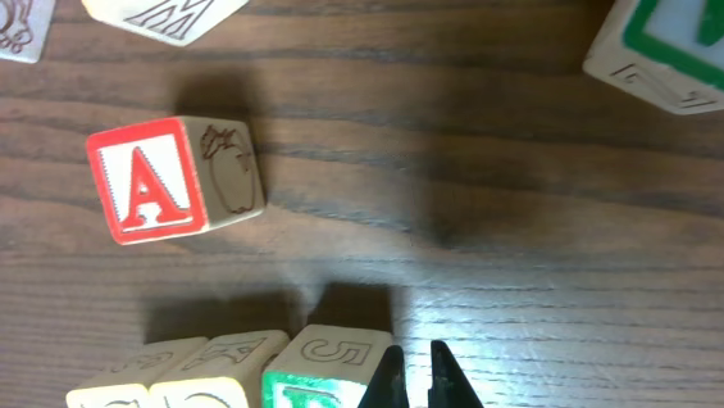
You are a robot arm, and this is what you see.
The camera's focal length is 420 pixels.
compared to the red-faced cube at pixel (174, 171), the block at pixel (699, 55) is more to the right in this shot.
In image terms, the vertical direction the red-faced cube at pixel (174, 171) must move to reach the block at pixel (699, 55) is up.
